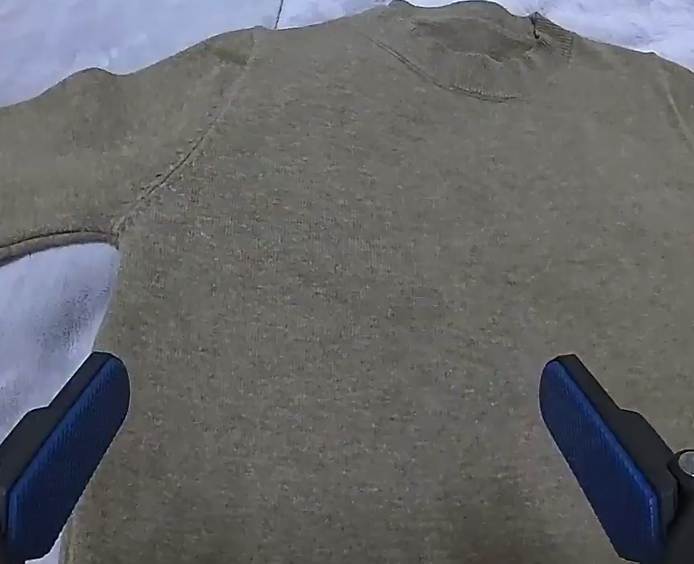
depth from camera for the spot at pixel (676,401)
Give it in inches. 8.1 in.
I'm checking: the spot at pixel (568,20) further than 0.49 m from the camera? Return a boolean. False
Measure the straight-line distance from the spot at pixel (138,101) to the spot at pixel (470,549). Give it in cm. 32.2 cm.
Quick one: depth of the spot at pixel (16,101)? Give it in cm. 29.0 cm.
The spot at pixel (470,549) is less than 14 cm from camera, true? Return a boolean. False
